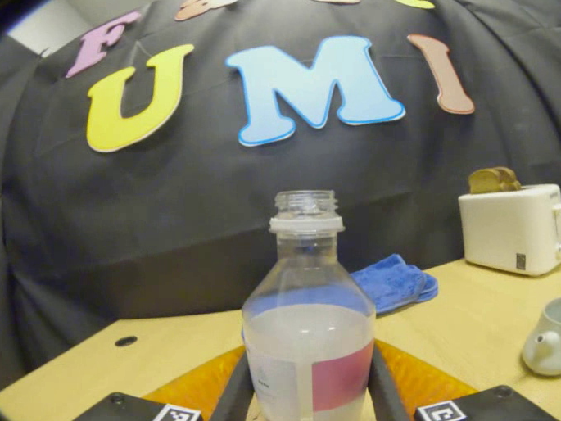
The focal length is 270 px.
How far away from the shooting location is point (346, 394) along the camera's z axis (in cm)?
8.9

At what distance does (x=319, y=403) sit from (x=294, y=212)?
3.96 inches

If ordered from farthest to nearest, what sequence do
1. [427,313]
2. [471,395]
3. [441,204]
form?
[441,204]
[427,313]
[471,395]

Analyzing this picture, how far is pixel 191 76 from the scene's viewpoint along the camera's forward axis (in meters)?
0.55

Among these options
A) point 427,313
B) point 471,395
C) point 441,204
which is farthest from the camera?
point 441,204

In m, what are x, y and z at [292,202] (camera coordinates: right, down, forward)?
(0.005, -0.004, 0.110)

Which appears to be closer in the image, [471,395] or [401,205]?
[471,395]

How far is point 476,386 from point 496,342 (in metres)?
0.09

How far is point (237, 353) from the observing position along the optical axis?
0.404ft

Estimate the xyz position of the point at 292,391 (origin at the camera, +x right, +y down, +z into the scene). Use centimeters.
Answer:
(0.3, 9.0, 8.9)

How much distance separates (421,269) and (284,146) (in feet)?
1.44

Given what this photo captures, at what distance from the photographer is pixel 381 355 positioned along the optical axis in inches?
4.29

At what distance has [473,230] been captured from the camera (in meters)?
0.44

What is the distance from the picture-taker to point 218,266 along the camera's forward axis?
1.771 feet

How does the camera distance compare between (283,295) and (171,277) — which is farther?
(171,277)

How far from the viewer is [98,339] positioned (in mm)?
457

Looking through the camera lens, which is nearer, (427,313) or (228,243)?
(427,313)

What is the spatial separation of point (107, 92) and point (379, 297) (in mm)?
892

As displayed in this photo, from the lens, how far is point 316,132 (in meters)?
0.53

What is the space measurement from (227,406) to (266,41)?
0.75 meters

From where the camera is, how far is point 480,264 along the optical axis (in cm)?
43.5

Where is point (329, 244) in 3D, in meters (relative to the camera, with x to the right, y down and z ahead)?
(0.021, 0.016, 0.109)

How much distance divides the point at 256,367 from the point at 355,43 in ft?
2.48
